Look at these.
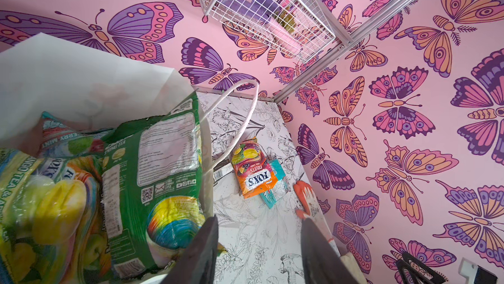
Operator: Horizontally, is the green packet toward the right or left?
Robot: left
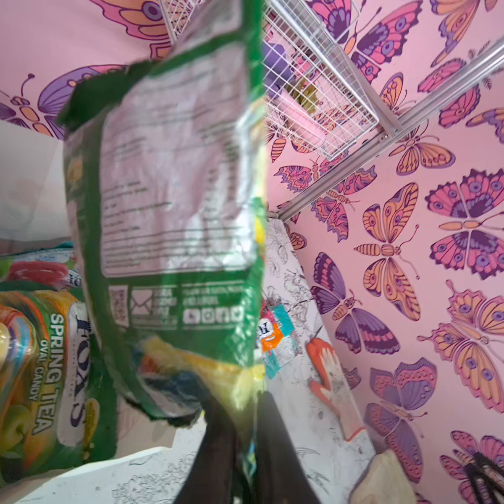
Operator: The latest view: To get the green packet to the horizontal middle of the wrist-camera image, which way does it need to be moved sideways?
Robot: right
